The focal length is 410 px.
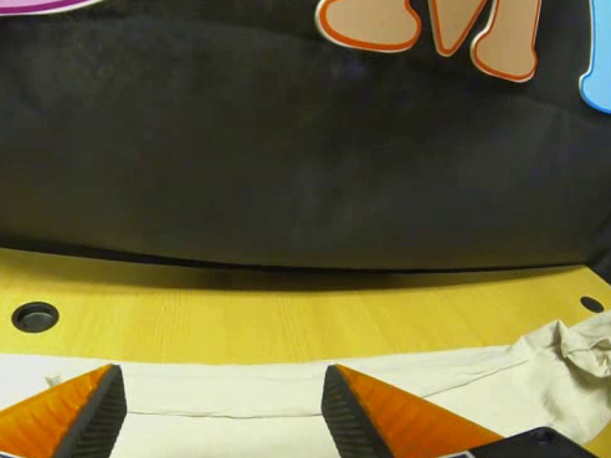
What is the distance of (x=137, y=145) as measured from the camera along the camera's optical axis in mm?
308

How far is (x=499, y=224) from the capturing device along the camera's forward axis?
0.479 meters

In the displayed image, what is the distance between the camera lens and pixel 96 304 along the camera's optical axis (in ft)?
1.291

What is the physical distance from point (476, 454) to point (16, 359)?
379 millimetres

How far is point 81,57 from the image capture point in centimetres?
24.2

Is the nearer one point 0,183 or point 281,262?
point 0,183

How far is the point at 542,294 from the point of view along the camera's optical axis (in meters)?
0.552

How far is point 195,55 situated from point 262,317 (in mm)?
315

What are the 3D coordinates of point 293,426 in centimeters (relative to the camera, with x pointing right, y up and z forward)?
(-0.2, -18.7, 29.6)

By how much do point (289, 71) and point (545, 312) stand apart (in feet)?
1.710

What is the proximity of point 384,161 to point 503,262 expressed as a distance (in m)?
0.308

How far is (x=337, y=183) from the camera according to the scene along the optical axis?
38.2cm

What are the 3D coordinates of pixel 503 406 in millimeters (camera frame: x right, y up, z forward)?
(216, -209, 342)

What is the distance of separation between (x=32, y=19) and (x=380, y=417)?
1.139ft

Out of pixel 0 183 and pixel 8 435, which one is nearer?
pixel 8 435

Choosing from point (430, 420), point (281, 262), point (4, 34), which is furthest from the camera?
point (281, 262)

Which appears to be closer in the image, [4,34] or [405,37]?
[4,34]

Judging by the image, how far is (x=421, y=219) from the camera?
44.1 cm

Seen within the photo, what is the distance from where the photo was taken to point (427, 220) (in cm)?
44.4

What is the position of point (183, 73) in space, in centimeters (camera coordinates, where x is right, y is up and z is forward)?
(-9.1, 13.7, 27.5)

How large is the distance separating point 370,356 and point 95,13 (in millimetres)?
443

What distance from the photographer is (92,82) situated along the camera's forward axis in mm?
259

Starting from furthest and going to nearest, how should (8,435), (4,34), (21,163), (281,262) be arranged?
1. (281,262)
2. (21,163)
3. (4,34)
4. (8,435)
